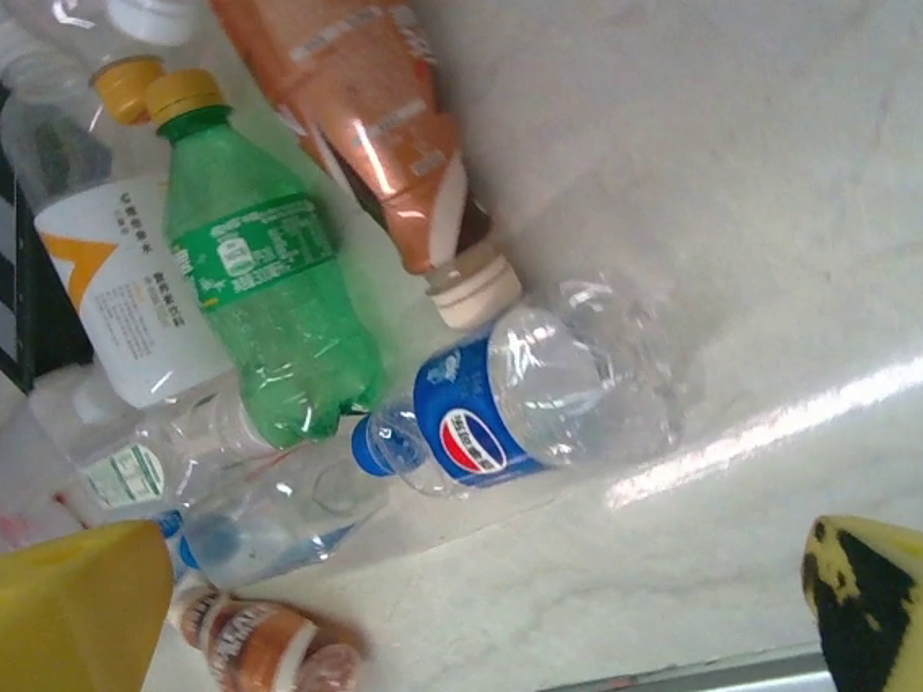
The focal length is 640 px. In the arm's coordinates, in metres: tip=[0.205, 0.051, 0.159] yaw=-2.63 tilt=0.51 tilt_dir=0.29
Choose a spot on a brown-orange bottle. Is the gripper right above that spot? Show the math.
Brown-orange bottle: at (352, 80)
Spot straight below the gripper: (695, 275)
Offset right in the image ≈ -0.100 m
Offset up in the image ≈ 0.064 m
Image right, in the arm's axes = (cos(yaw), sin(yaw)) = (cos(-2.63), sin(-2.63)) = (-0.872, -0.490)
Image up, in the arm's axes = (-sin(yaw), cos(yaw)) = (0.490, -0.872)
Move = offset right · image right + offset up · image up = -0.100 · (-0.872, -0.490) + 0.064 · (0.490, -0.872) = (0.119, -0.007) m
New position = tip + move = (0.205, 0.051) + (0.119, -0.007) = (0.324, 0.044) m
Distance to move = √(0.119² + (-0.007)²) = 0.119 m
Lined up (within 0.02 m)? 0.119 ≥ 0.02, so no
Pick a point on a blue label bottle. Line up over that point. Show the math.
Blue label bottle: at (516, 416)
Spot straight below the gripper: (695, 275)
Offset right in the image ≈ -0.039 m
Offset up in the image ≈ -0.034 m
Image right, in the arm's axes = (cos(yaw), sin(yaw)) = (cos(-2.63), sin(-2.63)) = (-0.872, -0.490)
Image up, in the arm's axes = (-sin(yaw), cos(yaw)) = (0.490, -0.872)
Move = offset right · image right + offset up · image up = -0.039 · (-0.872, -0.490) + (-0.034) · (0.490, -0.872) = (0.017, 0.049) m
New position = tip + move = (0.205, 0.051) + (0.017, 0.049) = (0.222, 0.100) m
Distance to move = √(0.017² + 0.049²) = 0.052 m
Already lined up (within 0.02 m)? 0.052 ≥ 0.02, so no
